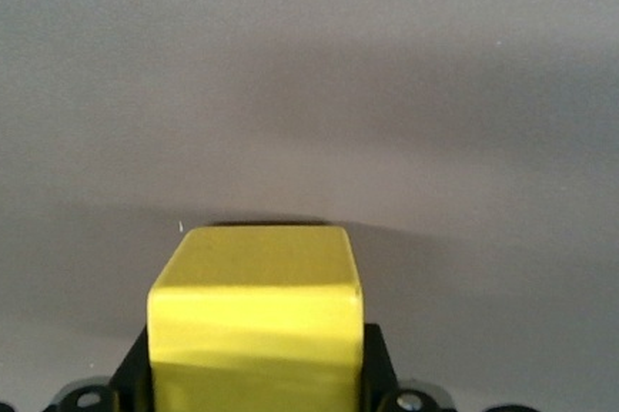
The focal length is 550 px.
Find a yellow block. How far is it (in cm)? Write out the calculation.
Position in the image: (253, 307)
Endpoints: (150, 351), (361, 351)
Span in the image = 361 − 150 = 211 px
True span ≈ 4.9 cm
Distance = focal length × true span ÷ span in the image = 550 × 4.9 ÷ 211 = 12.8 cm
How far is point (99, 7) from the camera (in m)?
0.162
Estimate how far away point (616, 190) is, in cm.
17.2
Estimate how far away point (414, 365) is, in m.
0.196
